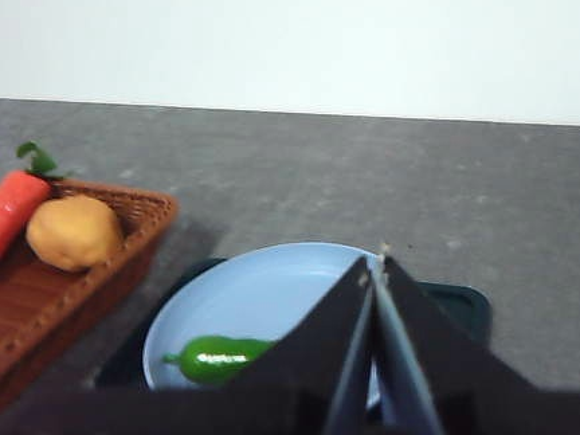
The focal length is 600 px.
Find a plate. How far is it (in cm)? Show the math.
Position in the image: (254, 297)
Edges: (142, 364), (344, 245)
Size in pixels = sqrt((344 - 142)**2 + (364 - 245)**2) = 234 px
True size ~ 18.0 cm
Depth = focal length * true size / size in pixels = 600 * 18.0 / 234 = 46.2 cm
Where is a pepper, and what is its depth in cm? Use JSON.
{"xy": [210, 359], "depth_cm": 40.4}
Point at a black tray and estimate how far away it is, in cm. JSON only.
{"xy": [463, 304], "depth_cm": 48.4}
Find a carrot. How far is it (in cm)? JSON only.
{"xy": [22, 189], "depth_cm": 53.9}
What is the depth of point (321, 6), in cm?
78.2
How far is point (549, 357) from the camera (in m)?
0.435
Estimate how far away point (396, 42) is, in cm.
78.0
